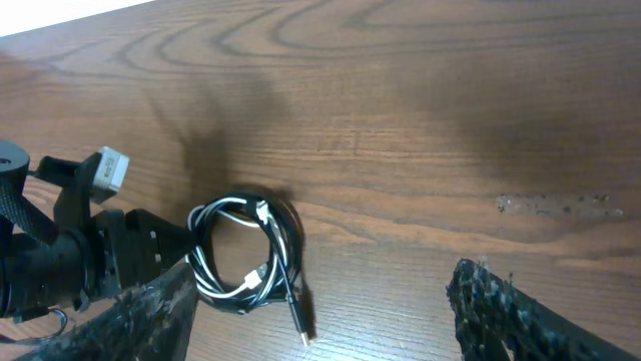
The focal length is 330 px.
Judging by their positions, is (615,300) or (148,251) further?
(148,251)

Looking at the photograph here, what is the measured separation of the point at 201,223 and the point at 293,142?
13.4 cm

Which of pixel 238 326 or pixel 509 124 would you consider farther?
pixel 238 326

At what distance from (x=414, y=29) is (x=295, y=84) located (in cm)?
14.0

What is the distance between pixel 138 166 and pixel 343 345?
34.8 centimetres

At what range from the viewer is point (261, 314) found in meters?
0.319

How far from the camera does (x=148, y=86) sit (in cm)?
47.7

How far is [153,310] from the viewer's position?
7.0 centimetres

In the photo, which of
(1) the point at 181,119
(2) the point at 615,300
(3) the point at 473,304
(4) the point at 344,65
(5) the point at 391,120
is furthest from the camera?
(1) the point at 181,119

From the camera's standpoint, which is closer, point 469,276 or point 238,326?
point 469,276

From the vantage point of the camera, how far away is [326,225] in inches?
12.55

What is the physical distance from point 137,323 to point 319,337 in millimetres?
258

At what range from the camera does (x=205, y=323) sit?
34.0 cm

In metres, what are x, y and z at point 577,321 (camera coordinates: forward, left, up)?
(0.229, -0.185, -0.101)

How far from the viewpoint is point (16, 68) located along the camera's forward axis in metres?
0.648

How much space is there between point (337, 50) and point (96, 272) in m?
0.316

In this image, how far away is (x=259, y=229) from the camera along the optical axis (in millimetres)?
345

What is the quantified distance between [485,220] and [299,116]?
21.2 centimetres

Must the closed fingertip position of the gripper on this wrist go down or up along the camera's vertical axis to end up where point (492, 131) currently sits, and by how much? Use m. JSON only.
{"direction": "up", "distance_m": 0.076}

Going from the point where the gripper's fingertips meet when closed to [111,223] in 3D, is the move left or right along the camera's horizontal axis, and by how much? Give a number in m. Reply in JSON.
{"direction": "left", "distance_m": 0.166}

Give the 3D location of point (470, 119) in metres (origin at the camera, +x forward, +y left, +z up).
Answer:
(0.294, -0.139, 0.053)

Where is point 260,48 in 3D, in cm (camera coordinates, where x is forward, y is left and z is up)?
(41.3, 7.2, 16.6)

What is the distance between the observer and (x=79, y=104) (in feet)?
1.747

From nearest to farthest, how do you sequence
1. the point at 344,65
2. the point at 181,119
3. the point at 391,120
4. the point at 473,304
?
the point at 473,304, the point at 391,120, the point at 344,65, the point at 181,119

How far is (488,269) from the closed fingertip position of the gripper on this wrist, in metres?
0.216

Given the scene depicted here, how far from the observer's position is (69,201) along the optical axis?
10.78 inches

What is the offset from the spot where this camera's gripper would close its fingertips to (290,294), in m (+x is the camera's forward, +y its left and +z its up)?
(0.207, 0.025, -0.072)
